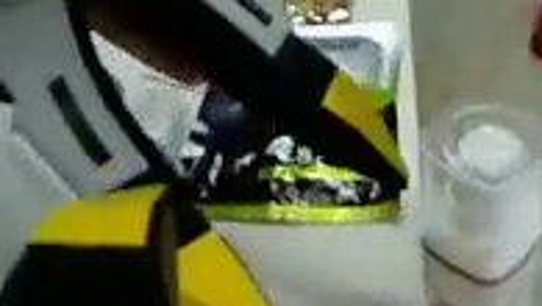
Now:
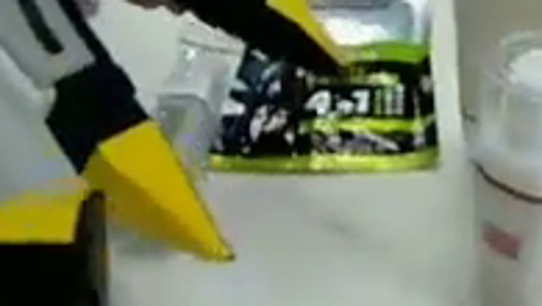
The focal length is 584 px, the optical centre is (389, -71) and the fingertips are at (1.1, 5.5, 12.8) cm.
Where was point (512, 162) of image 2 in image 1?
[462, 244]
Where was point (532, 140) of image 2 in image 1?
[482, 223]
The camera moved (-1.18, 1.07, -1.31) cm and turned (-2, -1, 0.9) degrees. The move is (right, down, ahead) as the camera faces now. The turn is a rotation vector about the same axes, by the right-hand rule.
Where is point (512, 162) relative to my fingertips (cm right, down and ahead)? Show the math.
Match in image 1: (462, 244)
Lens distortion: too large to triangulate
Depth ≈ 14.7 cm
Right of the camera ≈ 3.3 cm
Down from the camera ≈ 6.3 cm
Offset = (right, down, depth) - fingertips = (3.3, 6.3, 14.7) - (1.1, 5.5, 12.8) = (2.2, 0.8, 1.9) cm
Between the fingers? no
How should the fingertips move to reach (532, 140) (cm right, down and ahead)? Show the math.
Match in image 1: (482, 223)
Lens distortion: too large to triangulate
Depth ≈ 14.5 cm
Right of the camera ≈ 3.8 cm
Down from the camera ≈ 5.6 cm
Offset = (right, down, depth) - fingertips = (3.8, 5.6, 14.5) - (1.1, 5.5, 12.8) = (2.7, 0.1, 1.7) cm
Between the fingers? no
